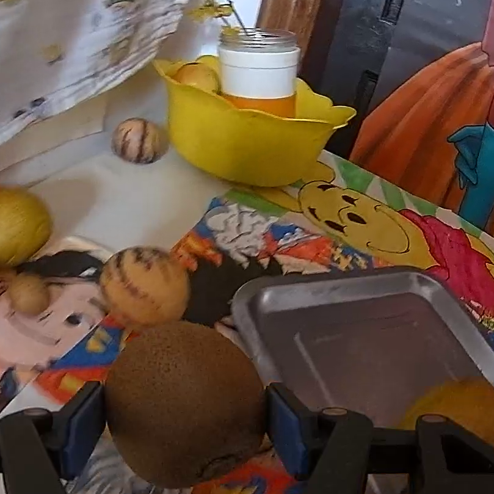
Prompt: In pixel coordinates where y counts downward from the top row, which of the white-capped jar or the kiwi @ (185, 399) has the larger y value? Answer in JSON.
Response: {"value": "the kiwi"}

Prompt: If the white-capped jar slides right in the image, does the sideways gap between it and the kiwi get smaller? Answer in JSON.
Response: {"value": "no"}

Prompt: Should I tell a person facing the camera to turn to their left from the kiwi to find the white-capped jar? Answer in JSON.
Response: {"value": "yes"}

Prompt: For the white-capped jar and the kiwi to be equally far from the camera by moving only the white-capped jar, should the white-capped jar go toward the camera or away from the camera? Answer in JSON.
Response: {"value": "toward the camera"}

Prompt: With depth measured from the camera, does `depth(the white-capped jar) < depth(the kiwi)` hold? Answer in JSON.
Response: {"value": "no"}

